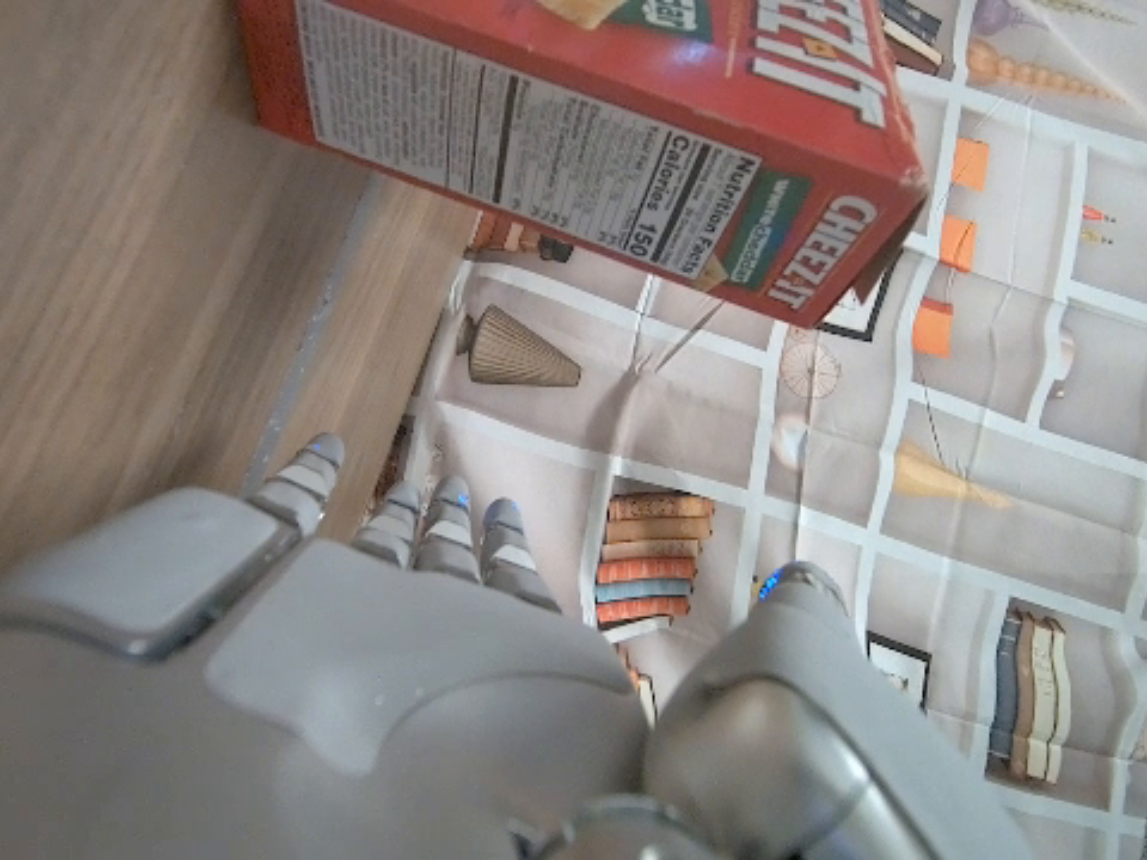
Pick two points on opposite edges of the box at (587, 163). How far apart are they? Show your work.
Actual size ≈ 15.2 cm
Edges: (369, 163), (918, 163)
Size in pixels = 918 - 369 = 549 px
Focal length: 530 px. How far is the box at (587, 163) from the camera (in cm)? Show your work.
Distance from the camera = focal length · actual size / size in pixels = 530 · 15.2 / 549 = 14.7 cm
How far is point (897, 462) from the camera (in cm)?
56.5
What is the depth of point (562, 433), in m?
0.56
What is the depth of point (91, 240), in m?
0.13
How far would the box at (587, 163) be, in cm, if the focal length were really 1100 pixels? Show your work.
Distance from the camera = focal length · actual size / size in pixels = 1100 · 15.2 / 549 = 30.5 cm
